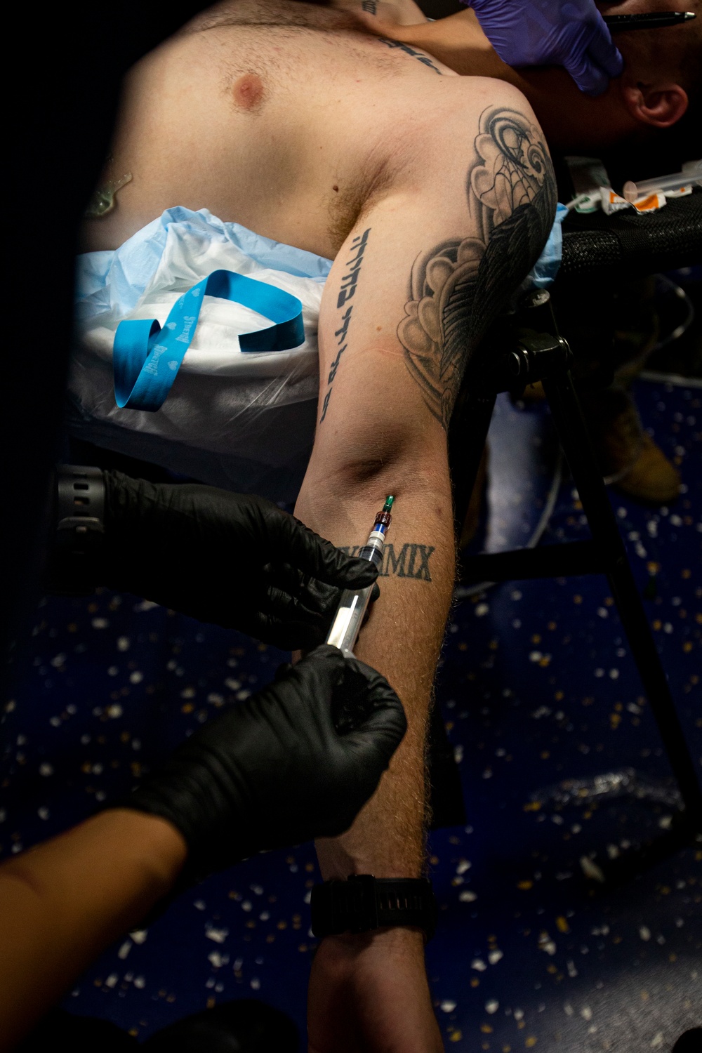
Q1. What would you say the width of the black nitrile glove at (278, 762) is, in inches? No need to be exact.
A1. The black nitrile glove at (278, 762) has a width of 4 inches.

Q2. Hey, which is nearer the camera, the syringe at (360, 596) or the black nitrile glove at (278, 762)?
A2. Measured from the camera, the closer of the syringe at (360, 596) and the black nitrile glove at (278, 762) is the black nitrile glove.

